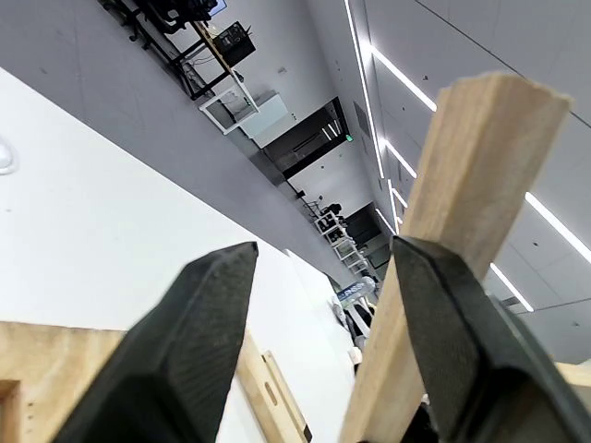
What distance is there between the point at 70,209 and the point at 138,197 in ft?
0.349

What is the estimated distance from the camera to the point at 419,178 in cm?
10.0

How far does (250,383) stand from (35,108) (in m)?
0.395

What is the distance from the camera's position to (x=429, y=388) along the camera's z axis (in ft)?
0.241

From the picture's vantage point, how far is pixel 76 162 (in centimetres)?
31.4

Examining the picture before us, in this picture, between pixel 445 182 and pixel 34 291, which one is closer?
pixel 445 182

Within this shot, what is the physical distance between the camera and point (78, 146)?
1.080 ft

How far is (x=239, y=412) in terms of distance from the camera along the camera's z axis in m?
0.314

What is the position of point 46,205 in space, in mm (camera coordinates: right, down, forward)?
(-238, -28, 256)

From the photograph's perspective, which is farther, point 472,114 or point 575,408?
point 472,114

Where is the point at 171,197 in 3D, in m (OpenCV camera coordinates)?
(-0.221, -0.064, 0.459)

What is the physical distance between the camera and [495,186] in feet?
0.268

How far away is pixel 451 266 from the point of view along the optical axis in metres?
0.069

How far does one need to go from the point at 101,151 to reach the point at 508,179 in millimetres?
439

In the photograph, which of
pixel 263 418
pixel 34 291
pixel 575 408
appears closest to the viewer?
pixel 575 408

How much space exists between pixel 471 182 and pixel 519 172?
0.044ft

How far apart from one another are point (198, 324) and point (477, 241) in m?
0.081

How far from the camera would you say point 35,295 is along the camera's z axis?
205mm

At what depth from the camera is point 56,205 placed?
265 millimetres

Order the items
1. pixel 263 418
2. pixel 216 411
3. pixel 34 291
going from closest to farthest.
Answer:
1. pixel 216 411
2. pixel 34 291
3. pixel 263 418

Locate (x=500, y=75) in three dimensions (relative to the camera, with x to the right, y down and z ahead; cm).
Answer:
(5.0, -4.1, 7.2)

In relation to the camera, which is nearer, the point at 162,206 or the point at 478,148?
the point at 478,148
